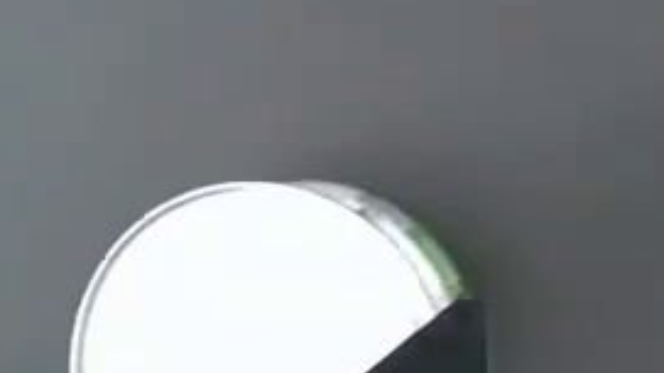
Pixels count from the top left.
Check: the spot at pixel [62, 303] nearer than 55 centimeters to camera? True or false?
true
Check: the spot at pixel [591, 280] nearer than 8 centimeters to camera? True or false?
false
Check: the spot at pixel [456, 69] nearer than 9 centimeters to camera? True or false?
false
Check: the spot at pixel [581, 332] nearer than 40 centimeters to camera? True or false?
true
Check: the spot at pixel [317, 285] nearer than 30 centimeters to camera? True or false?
true
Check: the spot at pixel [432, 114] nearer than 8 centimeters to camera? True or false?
false
